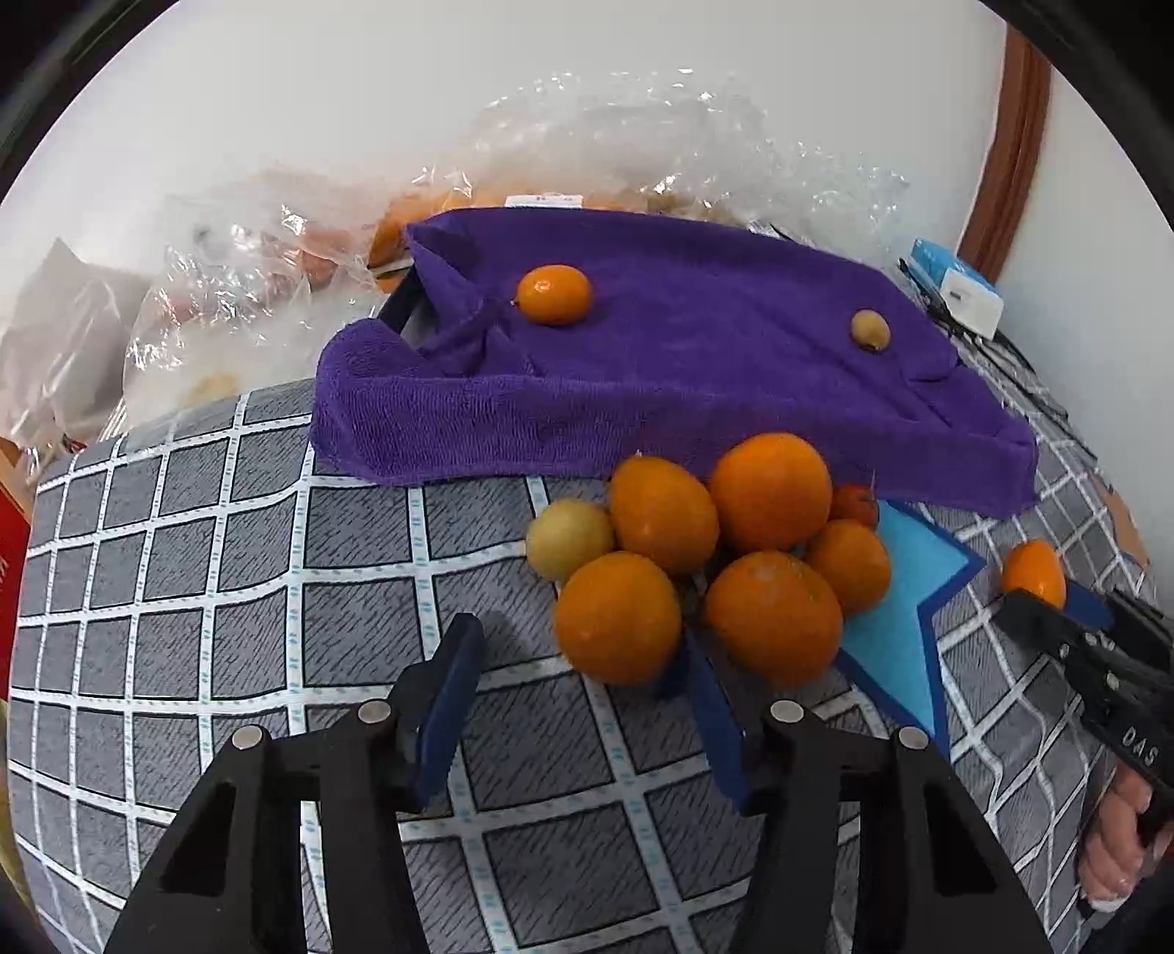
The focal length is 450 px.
In this photo, the way the grey checked cover at pixel <210, 581> must go, left or right, to reach the smooth orange at pixel <617, 610> is right.
Camera depth of the purple towel at pixel <711, 339> relative to the grey checked cover at pixel <210, 581>: farther.
The grey checked cover at pixel <210, 581> lies, in relation to the small tan-green round fruit at pixel <569, 534>, on the left side of it in the image.
The answer for where the grey checked cover at pixel <210, 581> is vertically in the image relative to the purple towel at pixel <711, 339> is down.
With the purple towel at pixel <711, 339> as the reference, the grey checked cover at pixel <210, 581> lies to the left in the picture.
